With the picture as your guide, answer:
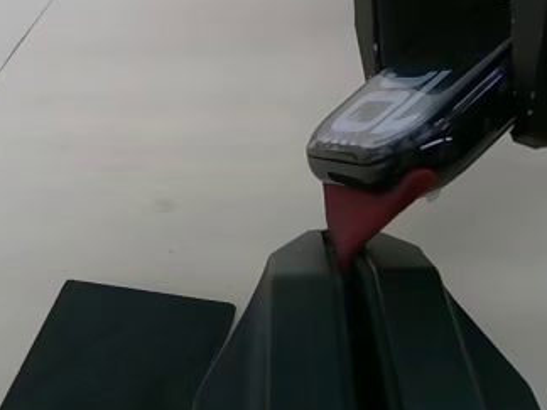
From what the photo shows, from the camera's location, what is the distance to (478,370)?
6.6 cm

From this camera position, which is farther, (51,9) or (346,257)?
(51,9)

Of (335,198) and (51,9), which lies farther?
(51,9)

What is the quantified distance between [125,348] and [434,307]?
145 millimetres

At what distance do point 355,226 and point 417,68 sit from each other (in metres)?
0.033

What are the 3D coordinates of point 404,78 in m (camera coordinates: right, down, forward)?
(0.020, -0.020, 0.102)

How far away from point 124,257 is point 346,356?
167 mm

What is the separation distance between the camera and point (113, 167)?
0.250 meters

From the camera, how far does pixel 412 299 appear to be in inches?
2.81

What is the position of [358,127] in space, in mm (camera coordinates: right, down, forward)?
(12, -11, 91)

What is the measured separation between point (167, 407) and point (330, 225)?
0.383ft

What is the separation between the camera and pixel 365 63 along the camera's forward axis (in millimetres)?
130

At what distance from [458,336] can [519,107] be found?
3.3 centimetres

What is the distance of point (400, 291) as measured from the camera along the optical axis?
0.073m

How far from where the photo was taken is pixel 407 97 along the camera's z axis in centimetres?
9.4

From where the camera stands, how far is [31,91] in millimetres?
296

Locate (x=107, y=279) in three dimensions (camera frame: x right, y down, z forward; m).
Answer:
(-0.054, 0.024, 0.218)

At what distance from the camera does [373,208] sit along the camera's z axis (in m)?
0.087

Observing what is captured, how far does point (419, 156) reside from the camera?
0.087 meters

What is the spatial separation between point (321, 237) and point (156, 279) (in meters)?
0.135

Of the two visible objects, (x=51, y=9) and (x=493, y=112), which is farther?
(x=51, y=9)
